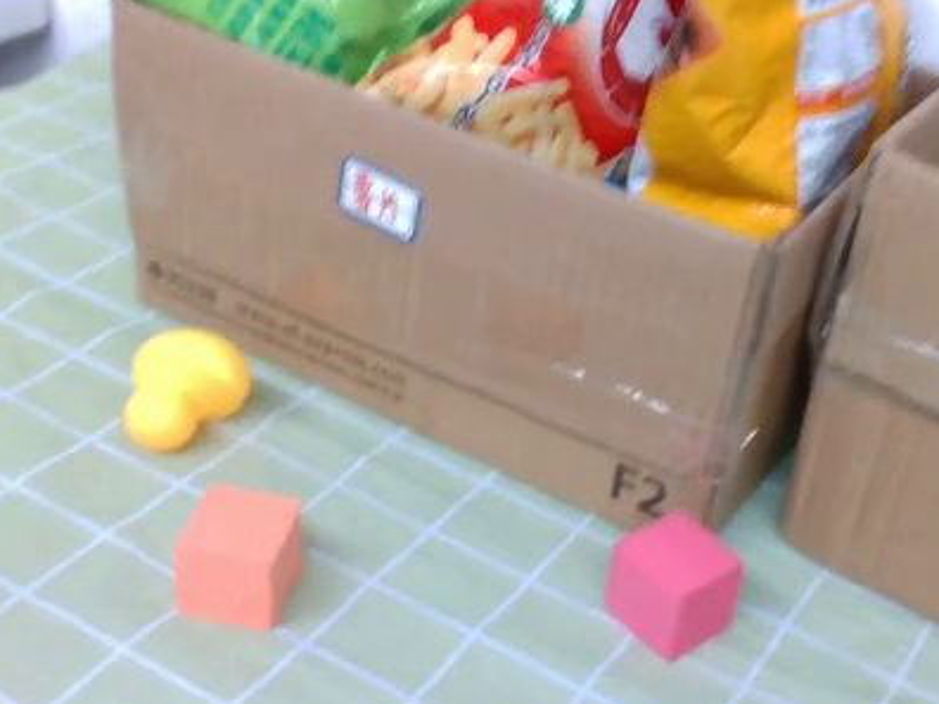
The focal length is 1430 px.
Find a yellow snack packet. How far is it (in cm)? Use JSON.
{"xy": [778, 81], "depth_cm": 51.3}
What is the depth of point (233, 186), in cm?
60.4
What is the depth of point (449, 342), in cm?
58.3
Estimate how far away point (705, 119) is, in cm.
52.1
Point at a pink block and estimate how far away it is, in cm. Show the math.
Position in the image: (674, 579)
Opposite edges: (625, 536), (720, 631)
Apparent size = sqrt((720 - 625)**2 + (631 - 536)**2) = 134 px
True size ~ 5.2 cm
Depth = focal length * true size / apparent size = 1430 * 5.2 / 134 = 55.5 cm
